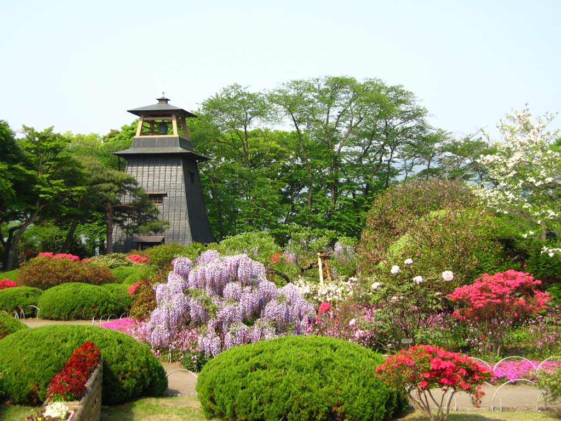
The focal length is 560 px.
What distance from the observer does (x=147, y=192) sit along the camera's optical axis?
31.8m

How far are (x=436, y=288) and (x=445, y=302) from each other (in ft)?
2.21

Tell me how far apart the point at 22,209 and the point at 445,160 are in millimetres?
27118

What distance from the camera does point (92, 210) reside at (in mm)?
30484

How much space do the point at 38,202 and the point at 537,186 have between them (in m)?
23.4

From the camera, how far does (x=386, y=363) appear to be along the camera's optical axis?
6.04m

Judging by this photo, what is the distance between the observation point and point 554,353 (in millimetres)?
9914

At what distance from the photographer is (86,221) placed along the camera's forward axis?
31.5m

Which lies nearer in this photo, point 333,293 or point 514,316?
point 514,316

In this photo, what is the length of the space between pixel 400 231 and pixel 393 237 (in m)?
0.34

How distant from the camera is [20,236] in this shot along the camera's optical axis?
29.2 meters

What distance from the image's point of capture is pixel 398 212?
53.1ft

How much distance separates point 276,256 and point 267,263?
2.34 metres

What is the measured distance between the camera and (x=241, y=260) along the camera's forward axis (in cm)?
1047

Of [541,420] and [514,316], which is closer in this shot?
[541,420]

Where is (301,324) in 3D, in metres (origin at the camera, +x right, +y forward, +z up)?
(0.38, 10.19, -2.07)

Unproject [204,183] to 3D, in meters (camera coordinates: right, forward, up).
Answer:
(-5.22, 38.44, 1.81)

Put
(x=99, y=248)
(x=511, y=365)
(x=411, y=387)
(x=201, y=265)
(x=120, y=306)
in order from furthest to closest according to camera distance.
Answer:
(x=99, y=248) → (x=120, y=306) → (x=201, y=265) → (x=511, y=365) → (x=411, y=387)

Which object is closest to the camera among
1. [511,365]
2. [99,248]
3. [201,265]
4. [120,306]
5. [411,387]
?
[411,387]

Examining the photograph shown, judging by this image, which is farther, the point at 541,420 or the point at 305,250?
the point at 305,250

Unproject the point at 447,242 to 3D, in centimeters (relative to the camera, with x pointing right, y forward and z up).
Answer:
(372, 1255, -71)

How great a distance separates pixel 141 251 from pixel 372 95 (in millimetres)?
16717

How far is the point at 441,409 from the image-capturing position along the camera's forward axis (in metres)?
6.00
